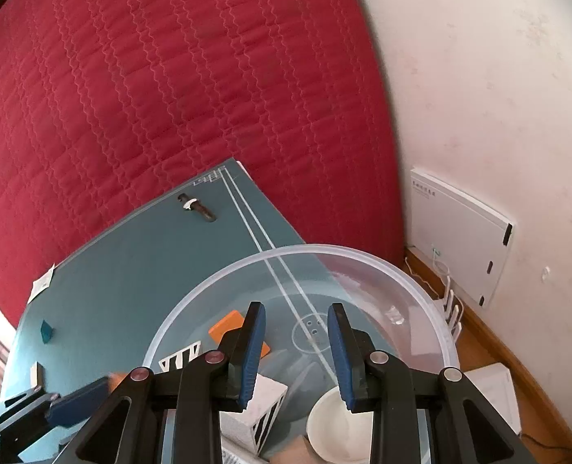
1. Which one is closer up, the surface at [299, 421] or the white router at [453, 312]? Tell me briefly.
The surface at [299, 421] is closest.
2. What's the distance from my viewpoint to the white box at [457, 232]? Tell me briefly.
0.638 meters or so.
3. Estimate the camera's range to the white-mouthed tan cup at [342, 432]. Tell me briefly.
I'd estimate 0.105 meters.
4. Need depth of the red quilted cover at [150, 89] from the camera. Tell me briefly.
The red quilted cover at [150, 89] sits about 0.466 meters away.
